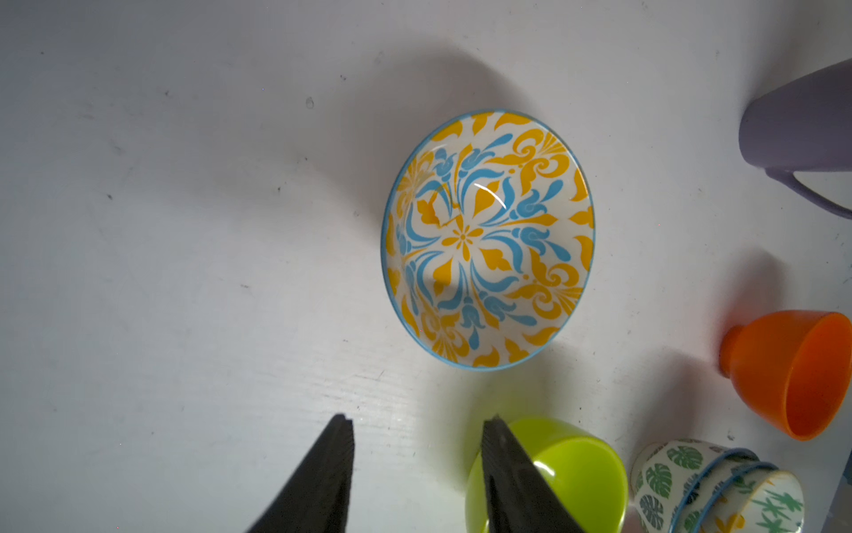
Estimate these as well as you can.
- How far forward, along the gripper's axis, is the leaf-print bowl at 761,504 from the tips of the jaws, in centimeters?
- Roughly 4.9 centimeters
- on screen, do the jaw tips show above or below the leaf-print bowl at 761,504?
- Above
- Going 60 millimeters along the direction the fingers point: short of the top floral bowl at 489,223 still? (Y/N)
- Y
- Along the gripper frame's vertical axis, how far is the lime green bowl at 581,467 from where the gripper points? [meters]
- Down by 0.130 meters
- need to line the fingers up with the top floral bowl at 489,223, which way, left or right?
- Right
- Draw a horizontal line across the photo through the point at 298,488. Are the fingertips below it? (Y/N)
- N
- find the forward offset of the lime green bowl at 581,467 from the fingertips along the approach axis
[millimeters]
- Roughly 64 millimeters
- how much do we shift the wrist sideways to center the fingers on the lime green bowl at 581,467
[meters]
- Right by 0.114 meters
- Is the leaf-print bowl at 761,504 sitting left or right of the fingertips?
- Right
